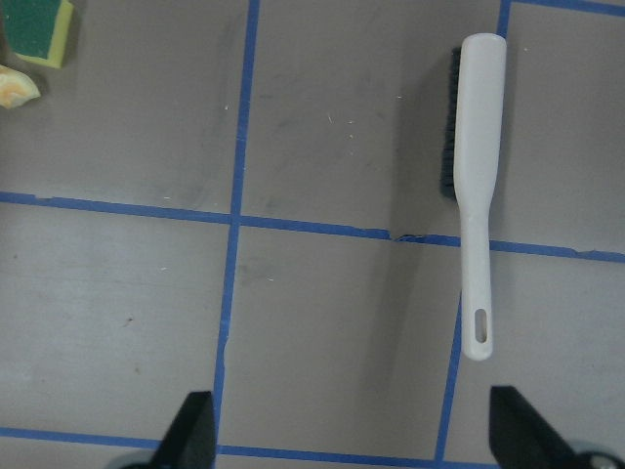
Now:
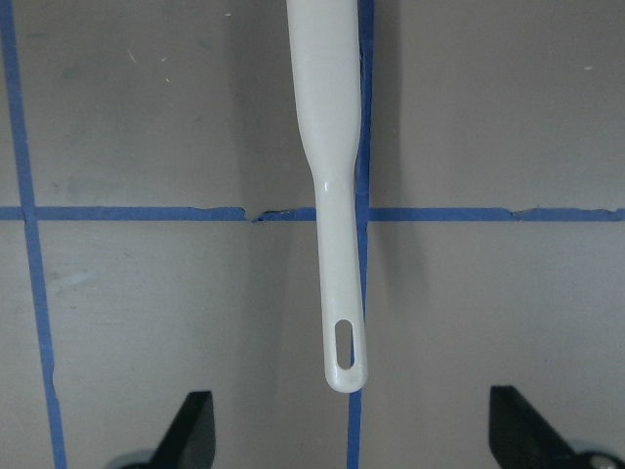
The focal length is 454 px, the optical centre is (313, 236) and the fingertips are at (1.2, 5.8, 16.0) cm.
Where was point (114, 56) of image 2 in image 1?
[317, 116]
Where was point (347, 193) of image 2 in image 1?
[485, 224]
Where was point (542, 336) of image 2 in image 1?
[591, 346]
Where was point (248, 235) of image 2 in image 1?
[390, 250]
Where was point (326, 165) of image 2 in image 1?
[473, 204]
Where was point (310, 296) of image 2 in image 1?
[427, 299]
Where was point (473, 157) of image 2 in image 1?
[554, 210]
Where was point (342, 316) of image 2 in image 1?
[480, 306]
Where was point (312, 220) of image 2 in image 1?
[438, 243]
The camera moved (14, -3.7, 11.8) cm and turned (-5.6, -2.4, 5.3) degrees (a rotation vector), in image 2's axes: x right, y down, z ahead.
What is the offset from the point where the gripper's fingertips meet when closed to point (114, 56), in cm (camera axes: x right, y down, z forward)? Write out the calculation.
In image 1: (317, 116)
Lens distortion: small
Corrected for the turn = (317, 116) rotated by (5.6, 2.4, -5.3) degrees = (323, 66)
Shift in x = 323 - 114 = 209 px
Pixels from centre = 323 - 313 = 10 px
Depth = (focal length · move right - pixels from centre · move ahead) / shift = (454 · 14 - 10 · 11.8) / 209 = (6356 - 118) / 209 = 6238 / 209 = 29.8 cm
Right of the camera = (x - centre x) · depth / focal length = (114 - 313) · 29.8 / 454 = -13.1 cm
Down from the camera = (y - centre y) · depth / focal length = (56 - 236) · 29.8 / 454 = -11.8 cm
Offset = (right, down, depth) - fingertips = (-13.1, -11.8, 29.8) - (1.2, 5.8, 16.0) = (-14.3, -17.6, 13.8) cm
If I closed now, would that point be between the fingertips? no
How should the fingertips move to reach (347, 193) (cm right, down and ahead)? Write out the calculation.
In image 1: (485, 224)
Lens distortion: small
Corrected for the turn = (485, 224) rotated by (5.6, 2.4, -5.3) degrees = (505, 162)
Shift in x = 505 - 347 = 158 px
Pixels from centre = 505 - 313 = 192 px
Depth = (focal length · move right - pixels from centre · move ahead) / shift = (454 · 14 - 192 · 11.8) / 158 = (6356 - 2265.6) / 158 = 4090.4 / 158 = 25.9 cm
Right of the camera = (x - centre x) · depth / focal length = (347 - 313) · 25.9 / 454 = 1.9 cm
Down from the camera = (y - centre y) · depth / focal length = (193 - 236) · 25.9 / 454 = -2.5 cm
Offset = (right, down, depth) - fingertips = (1.9, -2.5, 25.9) - (1.2, 5.8, 16.0) = (0.7, -8.3, 9.9) cm
If I closed now, would that point be between the fingertips? no
